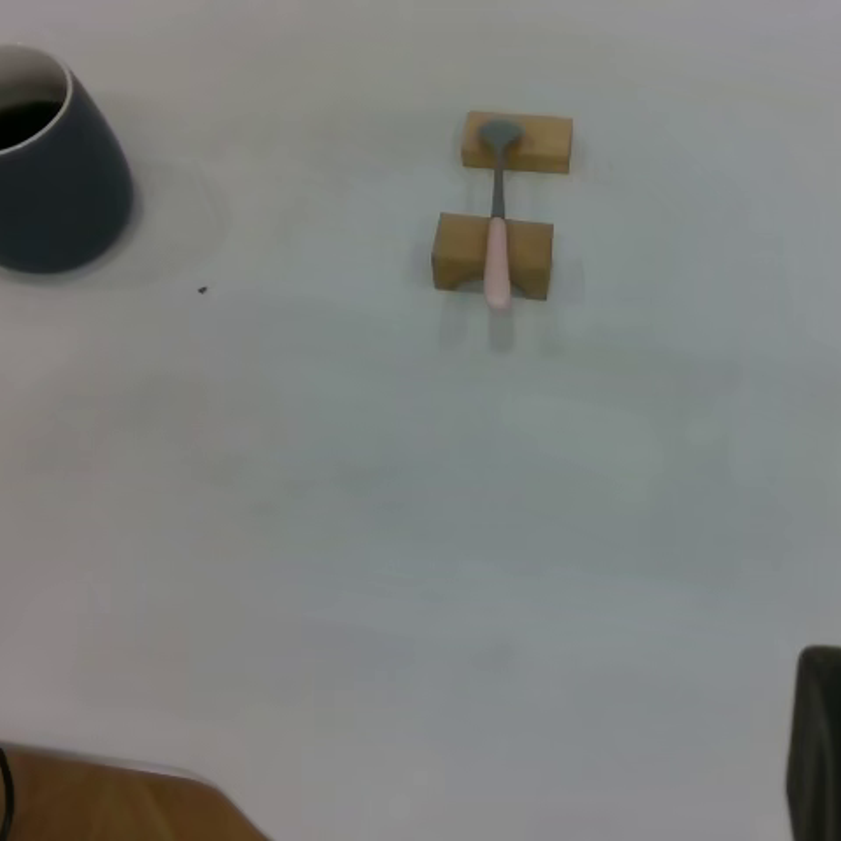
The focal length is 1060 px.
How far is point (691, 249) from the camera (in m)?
0.493
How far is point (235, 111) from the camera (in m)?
0.527
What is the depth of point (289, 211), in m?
0.500
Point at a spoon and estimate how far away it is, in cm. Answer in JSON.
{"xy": [496, 247], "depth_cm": 46.2}
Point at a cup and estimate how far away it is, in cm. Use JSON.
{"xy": [44, 193], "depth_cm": 44.1}
